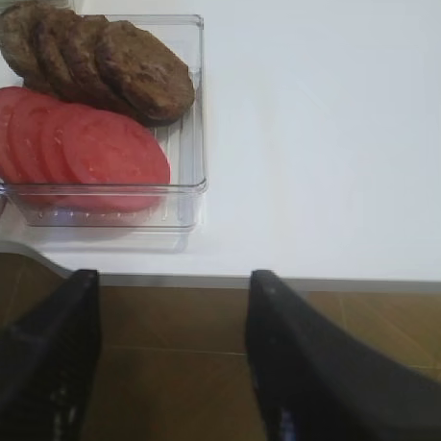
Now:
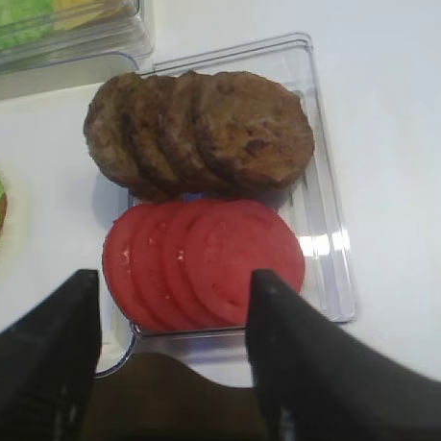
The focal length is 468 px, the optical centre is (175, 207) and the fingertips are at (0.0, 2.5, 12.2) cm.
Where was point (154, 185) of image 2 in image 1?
[47, 83]
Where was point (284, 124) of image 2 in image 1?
[173, 77]
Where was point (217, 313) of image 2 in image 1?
[82, 180]
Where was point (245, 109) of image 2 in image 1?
[142, 53]
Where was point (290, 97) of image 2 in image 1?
[181, 64]
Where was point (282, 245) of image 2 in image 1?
[154, 161]
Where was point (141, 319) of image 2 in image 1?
[6, 169]
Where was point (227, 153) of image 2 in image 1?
[119, 65]
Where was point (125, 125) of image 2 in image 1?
[35, 29]
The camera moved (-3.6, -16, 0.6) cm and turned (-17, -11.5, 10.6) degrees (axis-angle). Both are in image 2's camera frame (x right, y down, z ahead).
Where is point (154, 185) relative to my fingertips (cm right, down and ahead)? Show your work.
Same point in image 1: (47, 83)
Lens distortion: small
Corrected for the turn = (47, 83) rotated by (17, 11.5, -10.6) degrees = (99, -53)
Parallax in y = -53 − 185 = -238 px
Pixels from centre = -53 − 207 = -260 px
Depth = (focal length × move down − pixels from centre × move ahead) ÷ parallax = (468 × (-16) − (-260) × 0.6) ÷ (-238) = (-7488 − (-156)) ÷ (-238) = -7332 ÷ (-238) = 30.8 cm
Right of the camera = (x − centre x) × depth ÷ focal length = (154 − 175) × 30.8 ÷ 468 = -1.4 cm
Down from the camera = (y − centre y) × depth ÷ focal length = (185 − 207) × 30.8 ÷ 468 = -1.4 cm
Offset = (right, down, depth) − fingertips = (-1.4, -1.4, 30.8) − (0.0, 2.5, 12.2) = (-1.4, -3.9, 18.6) cm
Would the fingertips close on that exact spot? no
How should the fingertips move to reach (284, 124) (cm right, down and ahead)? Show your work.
Same point in image 1: (173, 77)
Lens distortion: small
Corrected for the turn = (173, 77) rotated by (17, 11.5, -10.6) degrees = (232, -101)
Parallax in y = -101 − 124 = -225 px
Pixels from centre = -101 − 207 = -308 px
Depth = (focal length × move down − pixels from centre × move ahead) ÷ parallax = (468 × (-16) − (-308) × 0.6) ÷ (-225) = (-7488 − (-184.8)) ÷ (-225) = -7303.2 ÷ (-225) = 32.5 cm
Right of the camera = (x − centre x) × depth ÷ focal length = (284 − 175) × 32.5 ÷ 468 = 7.6 cm
Down from the camera = (y − centre y) × depth ÷ focal length = (124 − 207) × 32.5 ÷ 468 = -5.8 cm
Offset = (right, down, depth) − fingertips = (7.6, -5.8, 32.5) − (0.0, 2.5, 12.2) = (7.6, -8.3, 20.3) cm
Would the fingertips close on that exact spot? no
